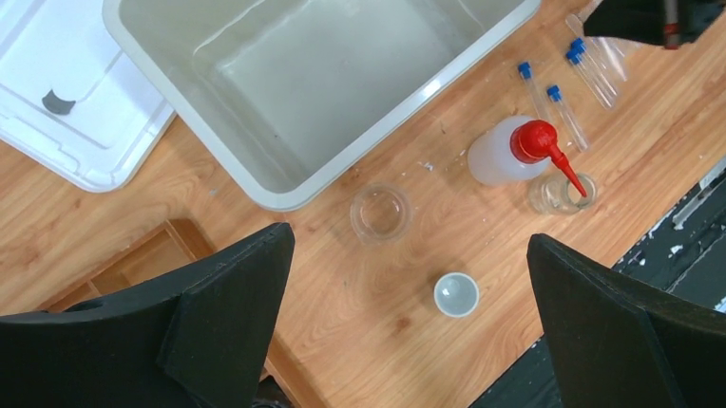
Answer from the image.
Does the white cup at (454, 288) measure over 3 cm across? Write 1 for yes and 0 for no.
1

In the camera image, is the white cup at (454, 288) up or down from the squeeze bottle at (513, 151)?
down

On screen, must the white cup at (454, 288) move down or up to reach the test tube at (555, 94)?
up

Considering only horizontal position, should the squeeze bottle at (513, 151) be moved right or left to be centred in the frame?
left

